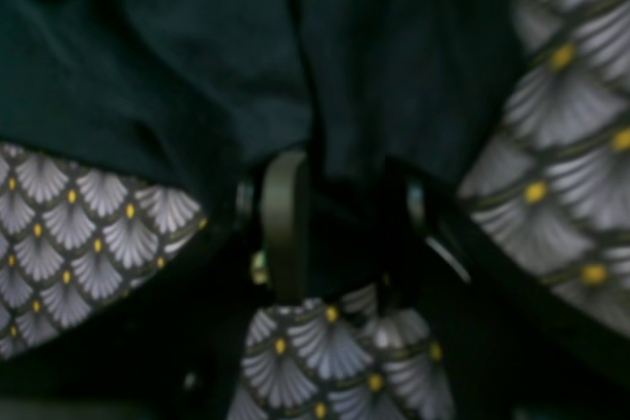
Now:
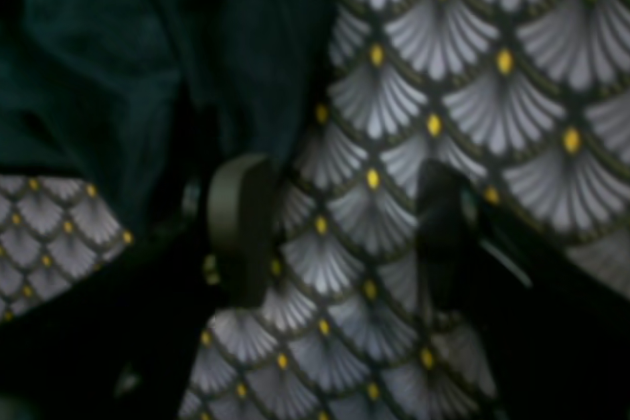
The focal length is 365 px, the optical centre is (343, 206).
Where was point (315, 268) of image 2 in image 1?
out of view
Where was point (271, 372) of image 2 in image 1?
out of view
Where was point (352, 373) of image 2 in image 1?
out of view
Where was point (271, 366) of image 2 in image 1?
out of view
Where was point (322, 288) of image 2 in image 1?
out of view
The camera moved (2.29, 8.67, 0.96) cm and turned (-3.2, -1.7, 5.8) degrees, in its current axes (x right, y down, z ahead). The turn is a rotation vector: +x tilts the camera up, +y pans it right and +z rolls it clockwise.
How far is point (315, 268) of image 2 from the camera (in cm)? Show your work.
Match in image 1: out of view, so can't triangulate
Estimated depth ≈ 13.7 cm
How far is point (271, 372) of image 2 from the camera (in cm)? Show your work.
Match in image 1: out of view, so can't triangulate
Estimated depth ≈ 15.1 cm
